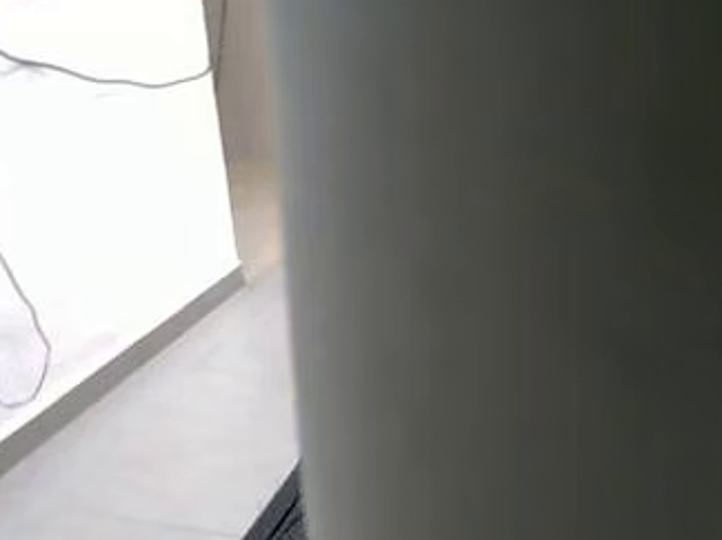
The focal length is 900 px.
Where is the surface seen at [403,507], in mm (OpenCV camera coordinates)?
(4, 22, 81)

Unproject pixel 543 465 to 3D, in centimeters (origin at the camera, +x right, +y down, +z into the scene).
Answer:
(1.6, 1.7, 7.6)

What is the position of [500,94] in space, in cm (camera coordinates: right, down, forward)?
(1.1, -1.4, 7.2)

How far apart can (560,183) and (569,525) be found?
30 mm

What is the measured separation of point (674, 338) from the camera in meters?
0.069

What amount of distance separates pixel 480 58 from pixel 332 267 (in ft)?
0.069

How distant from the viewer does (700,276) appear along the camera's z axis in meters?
0.068

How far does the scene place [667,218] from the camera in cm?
6.8

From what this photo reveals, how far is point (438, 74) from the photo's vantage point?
0.074 meters

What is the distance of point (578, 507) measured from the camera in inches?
3.00

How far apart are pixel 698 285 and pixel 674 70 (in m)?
0.016

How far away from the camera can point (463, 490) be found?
78mm

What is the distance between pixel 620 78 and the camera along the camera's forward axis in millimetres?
68

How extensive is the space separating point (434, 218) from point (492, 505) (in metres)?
0.026

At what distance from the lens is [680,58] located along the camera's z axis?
0.065 m

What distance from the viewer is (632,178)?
69mm

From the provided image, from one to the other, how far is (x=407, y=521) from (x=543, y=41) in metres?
0.043
